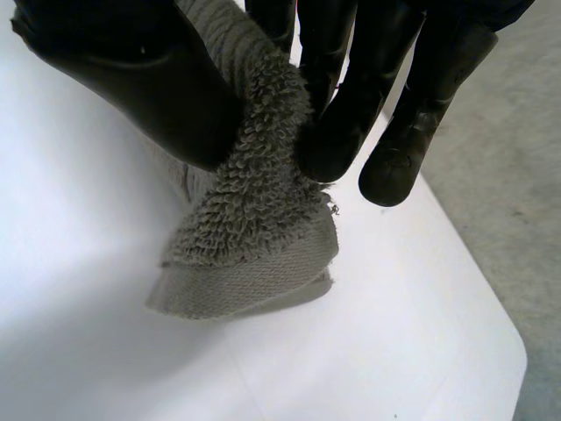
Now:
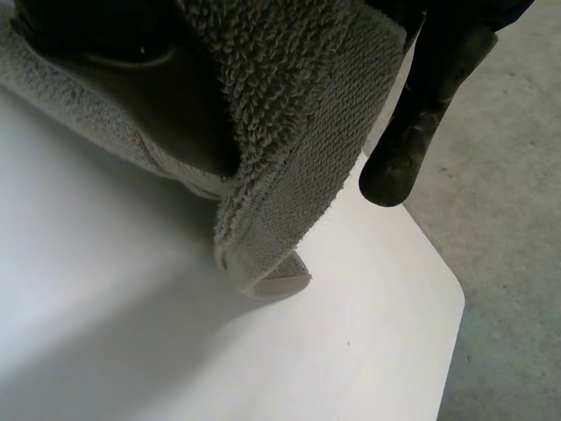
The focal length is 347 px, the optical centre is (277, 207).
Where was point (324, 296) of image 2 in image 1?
[373, 359]
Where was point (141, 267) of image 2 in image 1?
[187, 327]
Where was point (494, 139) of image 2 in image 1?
out of view
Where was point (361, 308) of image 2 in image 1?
[412, 372]
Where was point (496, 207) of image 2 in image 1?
out of view
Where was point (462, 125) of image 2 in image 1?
[548, 168]
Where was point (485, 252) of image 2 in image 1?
[558, 311]
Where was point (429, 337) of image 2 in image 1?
[484, 407]
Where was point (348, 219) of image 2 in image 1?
[405, 265]
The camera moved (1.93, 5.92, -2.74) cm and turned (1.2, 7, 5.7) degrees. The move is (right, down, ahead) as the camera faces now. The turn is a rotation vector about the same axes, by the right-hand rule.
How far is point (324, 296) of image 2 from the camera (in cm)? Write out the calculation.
Same point in image 1: (373, 359)
Lens distortion: small
Without the rotation = (373, 359) rotated by (-1.2, -7, -5.7) degrees = (344, 355)
Disparity in y = 355 − 296 = 59 px
Pixels from centre = 355 − 207 = 148 px
Depth = (focal length × move down − pixels from centre × move ahead) ÷ disparity = (347 × 5.92 − 148 × (-2.74)) ÷ 59 = (2054.24 − (-405.52)) ÷ 59 = 2459.76 ÷ 59 = 41.7 cm
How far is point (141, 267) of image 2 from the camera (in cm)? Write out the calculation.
Same point in image 1: (187, 327)
Lens distortion: small
Without the rotation = (187, 327) rotated by (-1.2, -7, -5.7) degrees = (153, 351)
Disparity in y = 351 − 267 = 84 px
Pixels from centre = 351 − 207 = 144 px
Depth = (focal length × move down − pixels from centre × move ahead) ÷ disparity = (347 × 5.92 − 144 × (-2.74)) ÷ 84 = (2054.24 − (-394.56)) ÷ 84 = 2448.8 ÷ 84 = 29.2 cm
